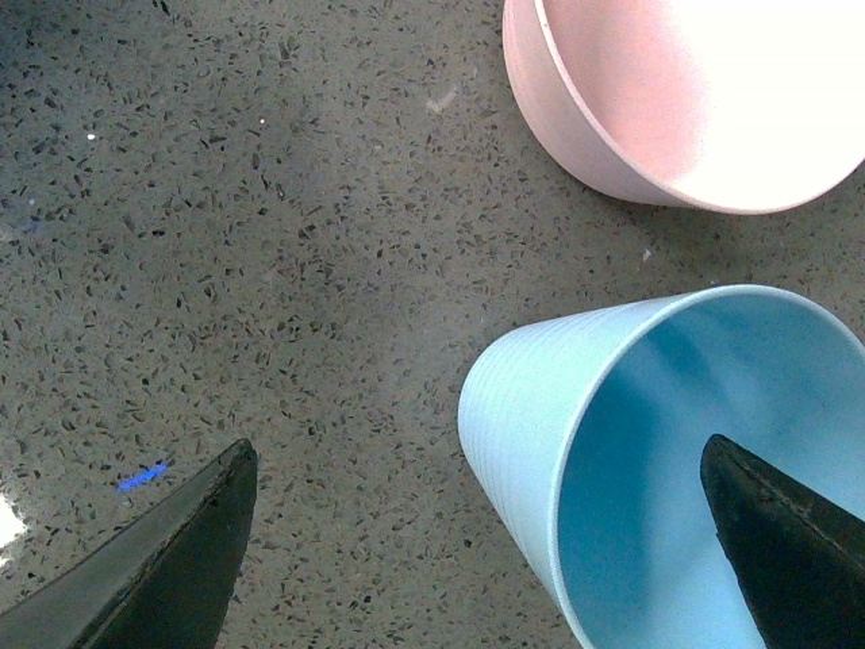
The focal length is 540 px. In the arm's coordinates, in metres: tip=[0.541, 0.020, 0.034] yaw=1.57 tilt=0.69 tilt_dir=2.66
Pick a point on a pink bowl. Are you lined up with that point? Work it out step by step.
Pink bowl: pixel (725, 107)
Spot straight below the gripper: (379, 419)
Error right in the image ≈ 0.109 m
Error up in the image ≈ 0.104 m
Image right, in the arm's axes = (cos(yaw), sin(yaw)) = (cos(1.57), sin(1.57)) = (0.001, 1.000)
Image up, in the arm's axes = (-sin(yaw), cos(yaw)) = (-1.000, 0.001)
Move = error right · image right + error up · image up = 0.109 · (0.001, 1.000) + 0.104 · (-1.000, 0.001) = (-0.104, 0.109) m
Goal = tip + move = (0.541, 0.020) + (-0.104, 0.109) = (0.437, 0.129) m
Length of the move = √((-0.104)² + 0.109²) = 0.151 m
Lined up (within 0.02 m)? 0.151 ≥ 0.02, so no
